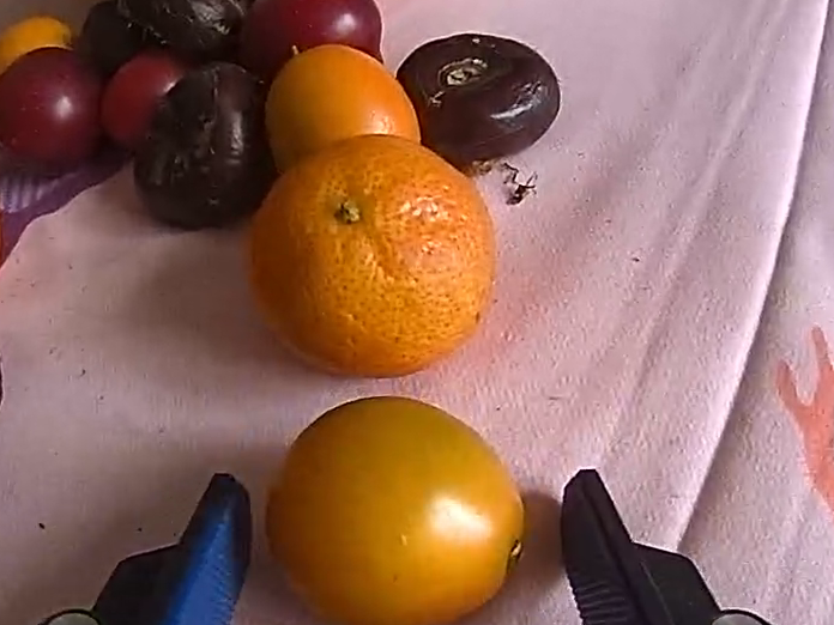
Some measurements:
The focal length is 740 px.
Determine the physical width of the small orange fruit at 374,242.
44 mm
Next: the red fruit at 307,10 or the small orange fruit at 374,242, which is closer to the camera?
The small orange fruit
